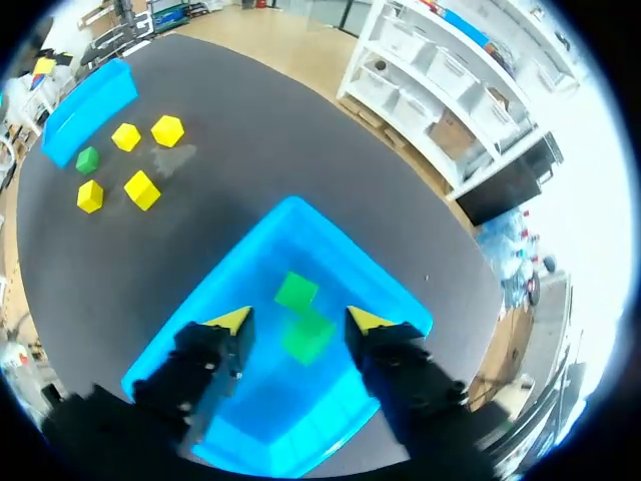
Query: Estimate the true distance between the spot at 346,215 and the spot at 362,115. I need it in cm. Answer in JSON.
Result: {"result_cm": 137.6}
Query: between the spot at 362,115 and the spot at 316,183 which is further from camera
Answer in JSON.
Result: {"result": "spot at 362,115"}
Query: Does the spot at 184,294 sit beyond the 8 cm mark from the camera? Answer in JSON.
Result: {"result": true}
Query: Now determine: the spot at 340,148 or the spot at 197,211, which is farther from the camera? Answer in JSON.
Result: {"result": "spot at 340,148"}
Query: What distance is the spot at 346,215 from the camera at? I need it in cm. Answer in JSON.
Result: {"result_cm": 24.6}
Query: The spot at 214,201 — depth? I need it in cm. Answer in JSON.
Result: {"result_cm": 22.2}
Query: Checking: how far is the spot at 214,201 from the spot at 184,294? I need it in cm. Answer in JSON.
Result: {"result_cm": 10.7}
